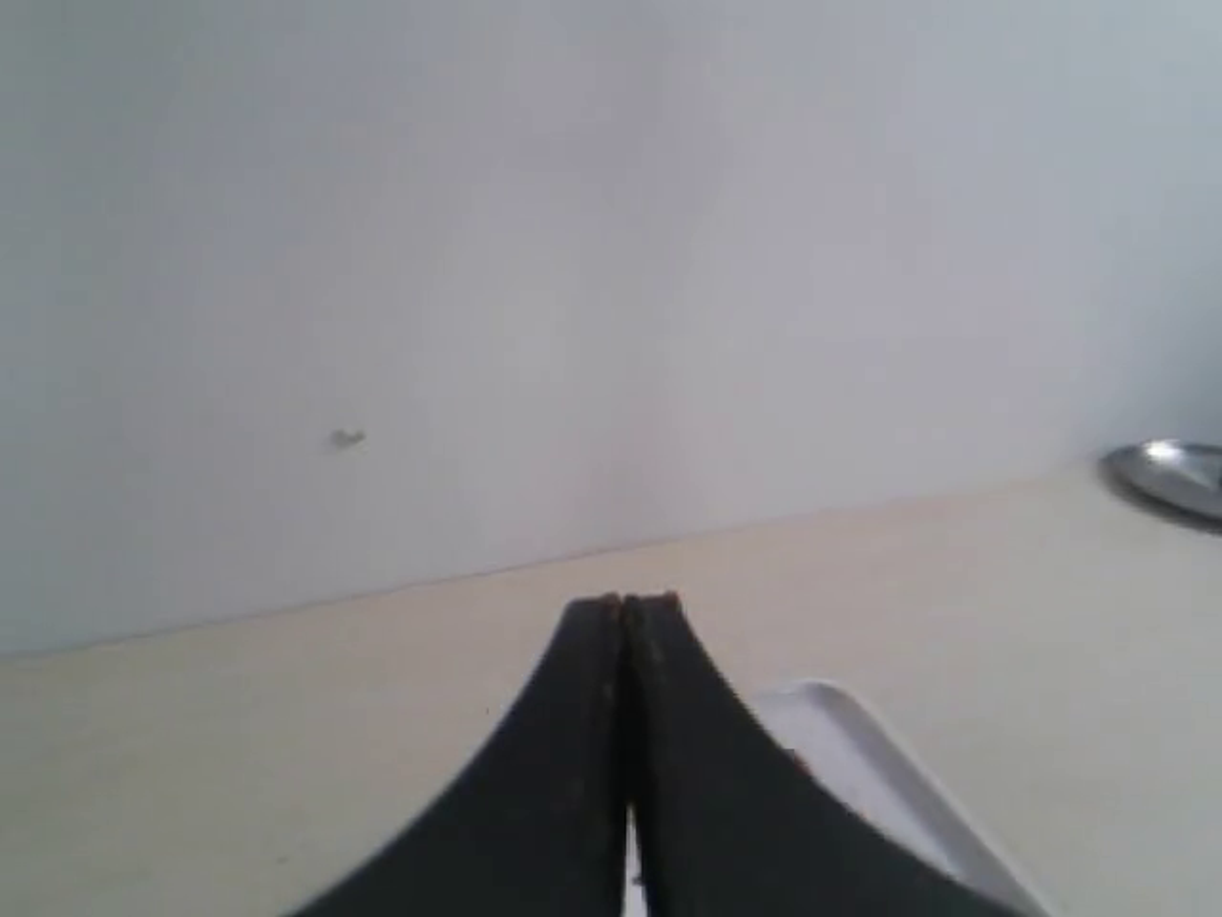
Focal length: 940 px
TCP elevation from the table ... 30 cm.
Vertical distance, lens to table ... 37 cm.
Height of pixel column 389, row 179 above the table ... 30 cm.
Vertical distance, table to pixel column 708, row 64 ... 37 cm.
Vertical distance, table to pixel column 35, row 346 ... 21 cm.
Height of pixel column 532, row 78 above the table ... 36 cm.
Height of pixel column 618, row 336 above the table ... 19 cm.
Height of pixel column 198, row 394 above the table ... 17 cm.
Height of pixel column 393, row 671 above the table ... 0 cm.
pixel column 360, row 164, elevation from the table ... 31 cm.
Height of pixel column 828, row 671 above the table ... 0 cm.
